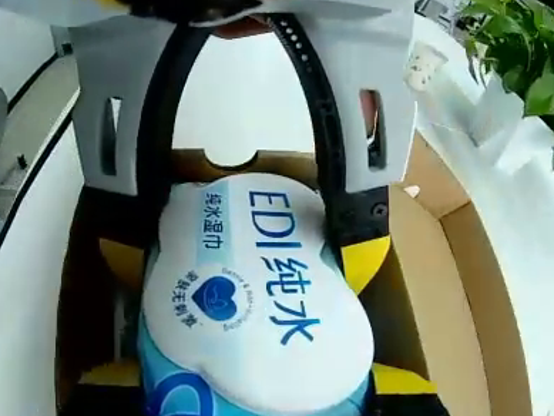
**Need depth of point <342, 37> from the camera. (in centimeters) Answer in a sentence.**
Point <342, 37> appears at a camera distance of 7.0 centimeters.

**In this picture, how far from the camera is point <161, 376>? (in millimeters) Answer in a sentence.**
From the viewpoint of this photo, point <161, 376> is 73 millimeters away.

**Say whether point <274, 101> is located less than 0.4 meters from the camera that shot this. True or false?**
true

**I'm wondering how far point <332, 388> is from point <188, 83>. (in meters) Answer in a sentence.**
The Euclidean distance from point <188, 83> to point <332, 388> measures 0.356 meters.

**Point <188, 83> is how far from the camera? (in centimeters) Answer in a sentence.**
The distance between the lens and point <188, 83> is 33.7 centimeters.

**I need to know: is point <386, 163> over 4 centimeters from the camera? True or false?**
true

